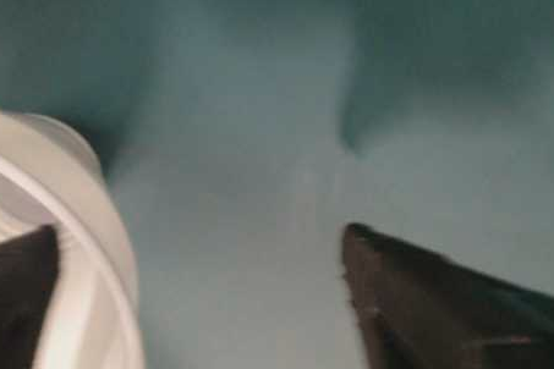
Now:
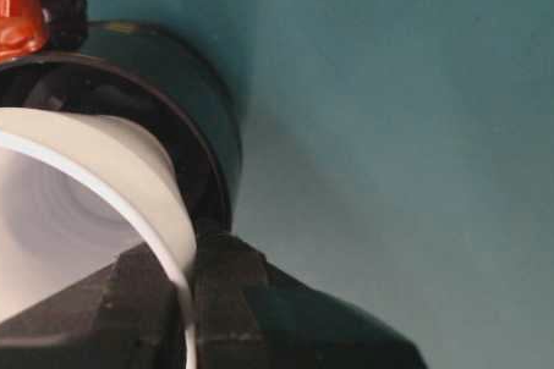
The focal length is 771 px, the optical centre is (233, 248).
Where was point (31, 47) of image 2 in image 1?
out of view
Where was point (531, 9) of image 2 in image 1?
out of view
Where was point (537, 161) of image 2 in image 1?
out of view
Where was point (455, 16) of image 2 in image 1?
out of view
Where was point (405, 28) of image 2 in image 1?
out of view
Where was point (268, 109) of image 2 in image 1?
out of view
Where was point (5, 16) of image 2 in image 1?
out of view
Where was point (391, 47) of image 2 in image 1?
out of view
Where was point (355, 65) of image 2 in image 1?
out of view
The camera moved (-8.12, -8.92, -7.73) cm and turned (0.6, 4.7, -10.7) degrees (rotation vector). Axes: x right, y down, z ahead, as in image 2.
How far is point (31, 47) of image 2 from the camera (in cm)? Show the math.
Match in image 1: out of view, so can't triangulate
Depth ≈ 15.8 cm
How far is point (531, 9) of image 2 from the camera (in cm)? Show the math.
Match in image 1: out of view, so can't triangulate
Depth ≈ 20.9 cm
